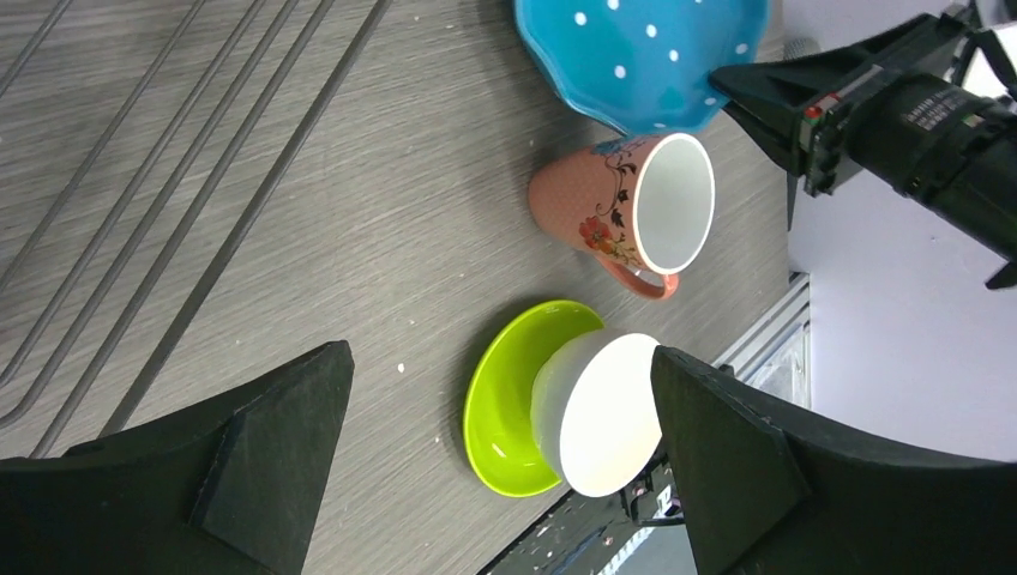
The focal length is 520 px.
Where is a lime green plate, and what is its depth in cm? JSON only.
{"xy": [513, 472], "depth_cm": 38.7}
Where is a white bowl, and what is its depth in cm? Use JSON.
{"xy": [595, 422], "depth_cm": 34.6}
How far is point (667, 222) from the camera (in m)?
0.331
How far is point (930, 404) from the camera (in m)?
0.652
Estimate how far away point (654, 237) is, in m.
0.330
